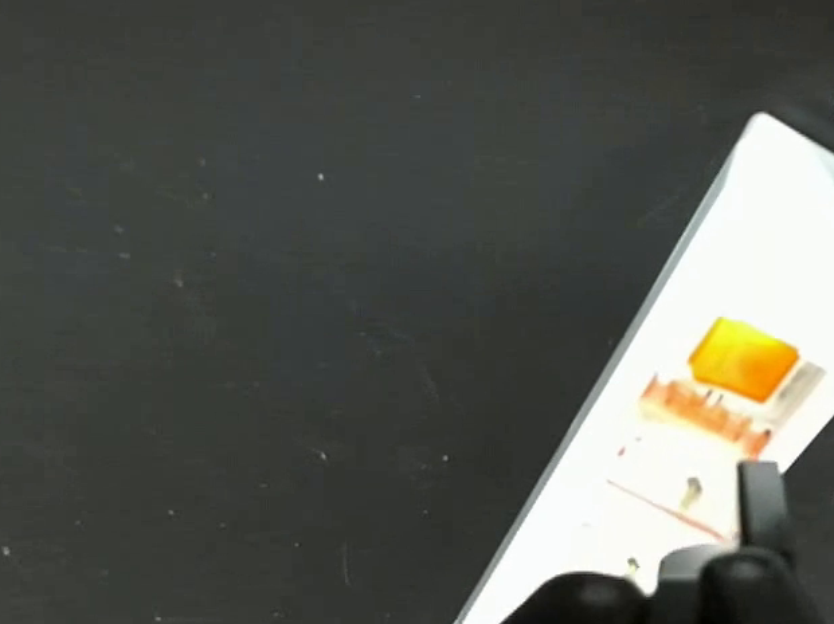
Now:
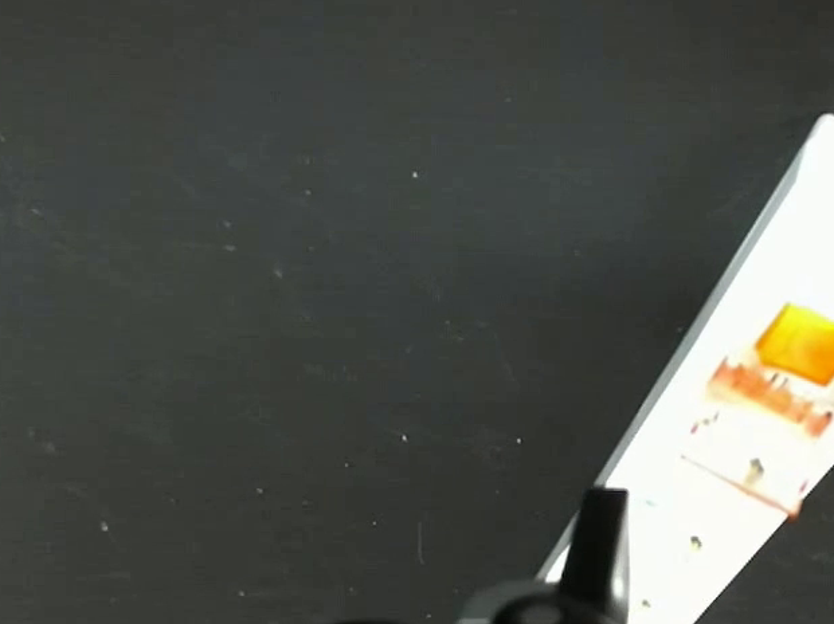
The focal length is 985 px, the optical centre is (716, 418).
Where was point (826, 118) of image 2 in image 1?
[759, 118]
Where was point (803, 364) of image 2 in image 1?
[739, 380]
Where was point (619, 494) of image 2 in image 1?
moved
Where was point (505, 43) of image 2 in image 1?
[413, 36]
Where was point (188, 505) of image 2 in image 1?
[95, 528]
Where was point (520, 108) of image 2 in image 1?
[432, 106]
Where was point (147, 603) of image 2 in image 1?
out of view
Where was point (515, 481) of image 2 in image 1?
[442, 500]
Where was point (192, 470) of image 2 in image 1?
[97, 492]
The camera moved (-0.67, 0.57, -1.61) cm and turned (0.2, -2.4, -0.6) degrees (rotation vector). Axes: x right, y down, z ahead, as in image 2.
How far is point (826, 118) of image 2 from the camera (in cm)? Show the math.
In image 1: (759, 118)
Lens distortion: small
Corrected for the turn = (759, 118) rotated by (-0.2, 2.4, 0.6) degrees = (804, 122)
Disparity in x = 804 - 826 = -22 px
Pixels from centre = 804 - 716 = 88 px
Depth = (focal length * move right - pixels from centre * move ahead) / disparity = (985 * (-0.67) - 88 * (-1.61)) / (-22) = (-659.95 - (-141.68)) / (-22) = -518.27 / (-22) = 23.6 cm
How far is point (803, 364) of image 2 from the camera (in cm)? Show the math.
In image 1: (739, 380)
Lens distortion: small
Corrected for the turn = (739, 380) rotated by (-0.2, 2.4, 0.6) degrees = (781, 384)
Disparity in x = 781 - 803 = -22 px
Pixels from centre = 781 - 716 = 65 px
Depth = (focal length * move right - pixels from centre * move ahead) / disparity = (985 * (-0.67) - 65 * (-1.61)) / (-22) = (-659.95 - (-104.65)) / (-22) = -555.3 / (-22) = 25.2 cm
